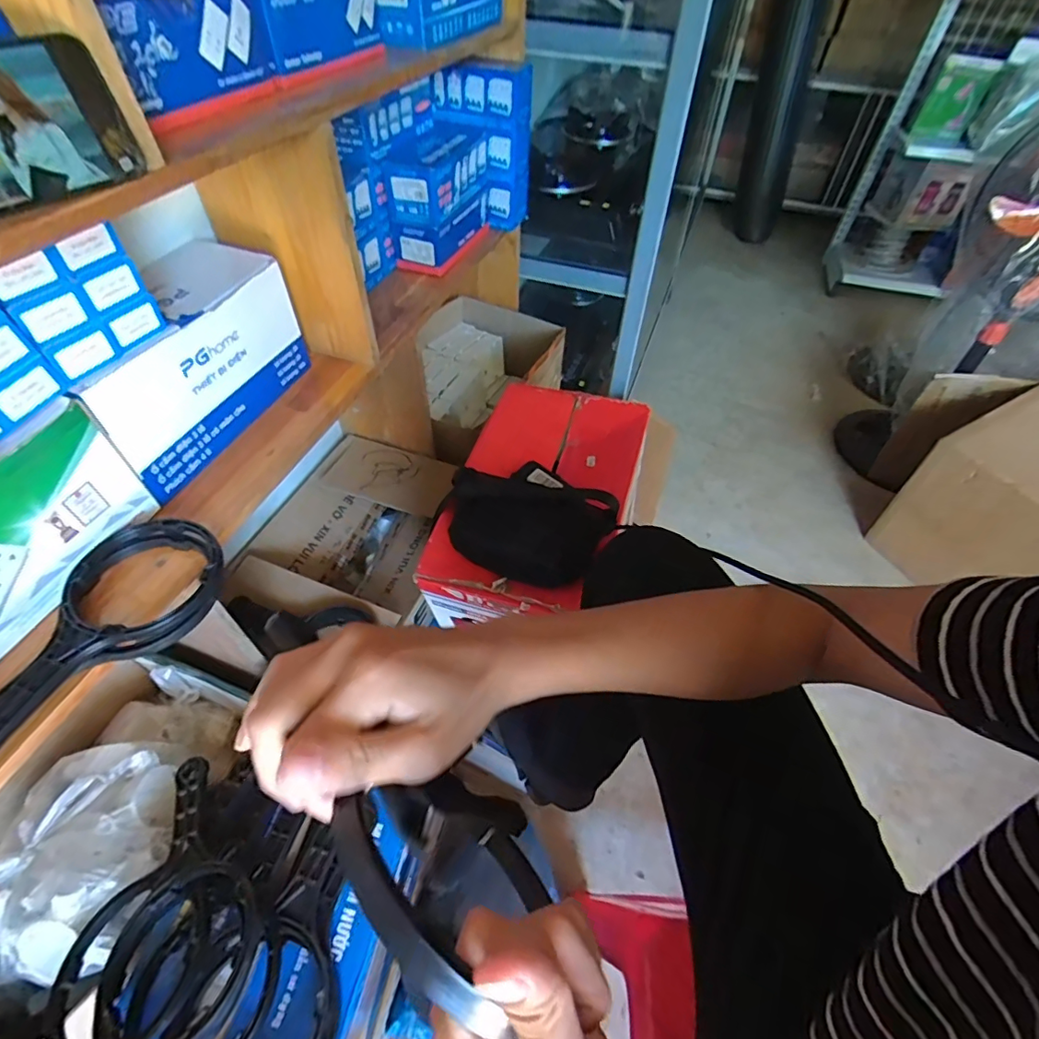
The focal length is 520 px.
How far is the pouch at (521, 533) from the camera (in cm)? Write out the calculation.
Endpoints: (442, 505), (620, 505)
Real size: about 22.4 cm
Size in the image = 620 - 442 = 178 px
Depth = focal length * real size / size in the image = 520 * 22.4 / 178 = 65.4 cm
